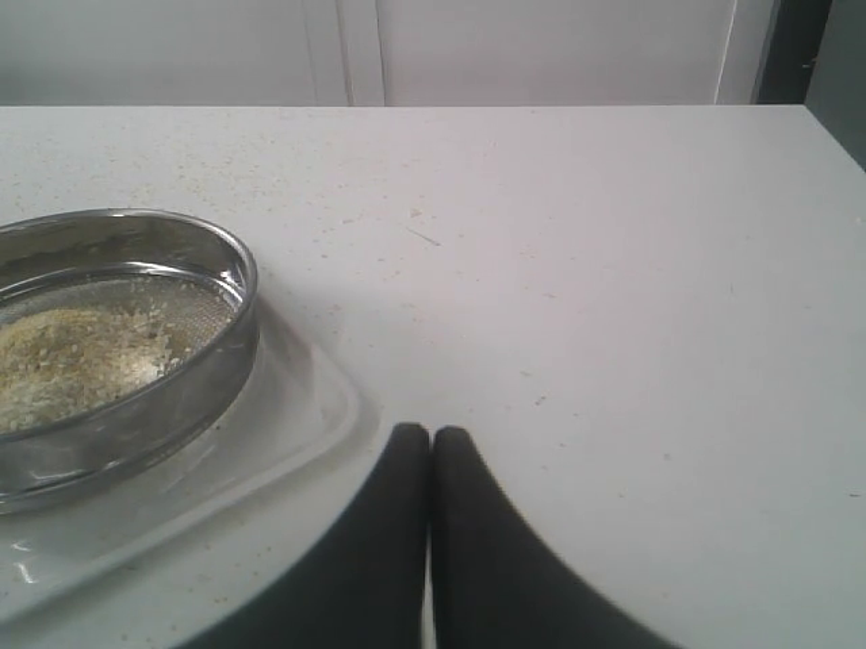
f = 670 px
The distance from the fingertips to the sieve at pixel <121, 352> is 30.8 cm.
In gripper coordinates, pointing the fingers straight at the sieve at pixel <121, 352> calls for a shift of 17.0 cm left and 8.9 cm down.
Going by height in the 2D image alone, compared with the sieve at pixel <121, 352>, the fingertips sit lower.
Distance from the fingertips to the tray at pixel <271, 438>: 24.4 cm.
